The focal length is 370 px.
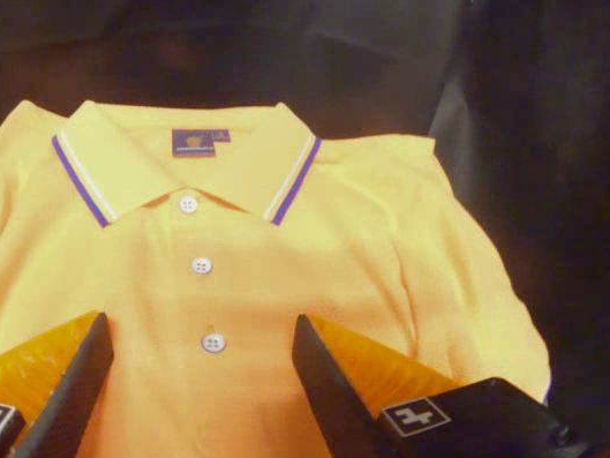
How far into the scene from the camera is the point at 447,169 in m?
0.562

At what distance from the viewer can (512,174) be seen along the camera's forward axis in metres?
0.457

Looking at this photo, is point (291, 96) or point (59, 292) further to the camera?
point (291, 96)

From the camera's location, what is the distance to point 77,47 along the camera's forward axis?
0.414 meters

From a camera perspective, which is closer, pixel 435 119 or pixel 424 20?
pixel 424 20

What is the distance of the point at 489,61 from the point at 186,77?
47.8 centimetres

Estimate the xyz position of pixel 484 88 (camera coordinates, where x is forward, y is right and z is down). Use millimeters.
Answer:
(457, 277, -212)

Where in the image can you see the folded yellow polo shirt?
(197,279)

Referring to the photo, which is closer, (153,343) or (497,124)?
(153,343)

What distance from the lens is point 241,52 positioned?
1.687 feet

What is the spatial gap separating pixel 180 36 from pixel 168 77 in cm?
8.6

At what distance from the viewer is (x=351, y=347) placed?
12.7cm

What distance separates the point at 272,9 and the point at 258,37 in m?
0.057

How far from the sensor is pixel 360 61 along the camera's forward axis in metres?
0.529

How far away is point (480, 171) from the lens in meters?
0.509

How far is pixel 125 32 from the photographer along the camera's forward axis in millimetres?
425

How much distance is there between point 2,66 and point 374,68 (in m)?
0.605

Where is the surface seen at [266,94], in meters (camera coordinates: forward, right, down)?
(0.584, -0.057, -0.258)
